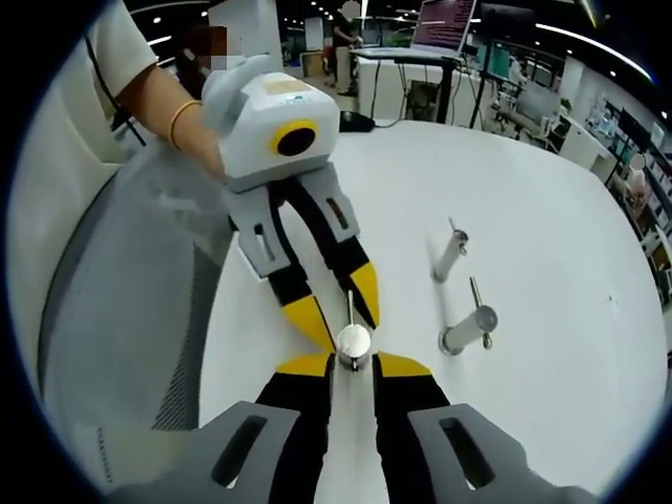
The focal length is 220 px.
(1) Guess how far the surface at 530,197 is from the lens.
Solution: approx. 11.2 in
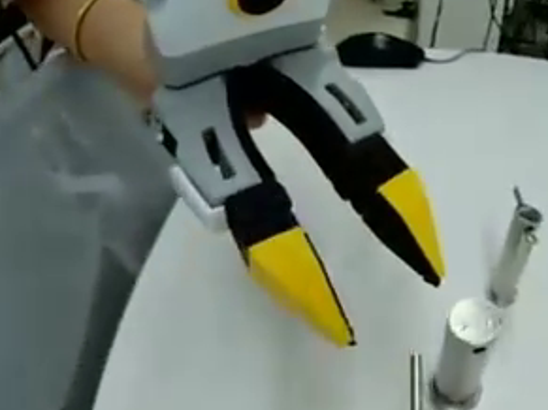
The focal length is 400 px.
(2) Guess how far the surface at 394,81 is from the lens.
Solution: approx. 16.2 in
